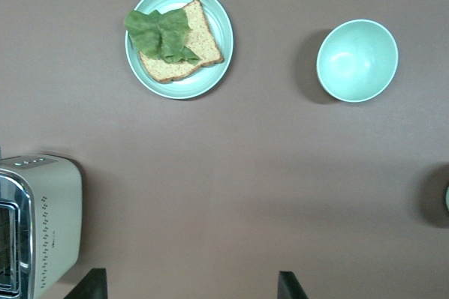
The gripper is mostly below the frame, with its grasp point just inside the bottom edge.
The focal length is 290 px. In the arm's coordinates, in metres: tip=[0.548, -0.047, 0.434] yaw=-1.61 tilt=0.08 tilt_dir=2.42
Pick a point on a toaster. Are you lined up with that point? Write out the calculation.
Toaster: at (20, 225)
Where the gripper would land: (217, 175)
Error right in the picture ≈ -0.306 m
Error up in the picture ≈ -0.053 m
Picture right, in the arm's axes = (cos(yaw), sin(yaw)) = (cos(-1.61), sin(-1.61)) = (-0.039, -0.999)
Picture up, in the arm's axes = (-sin(yaw), cos(yaw)) = (0.999, -0.039)
Move = error right × picture right + error up × picture up = -0.306 × (-0.039, -0.999) + (-0.053) × (0.999, -0.039) = (-0.041, 0.308) m
Target = tip + move = (0.548, -0.047) + (-0.041, 0.308) = (0.507, 0.261) m
Length of the move = √((-0.041)² + 0.308²) = 0.311 m
Lined up (within 0.02 m)? 0.311 ≥ 0.02, so no
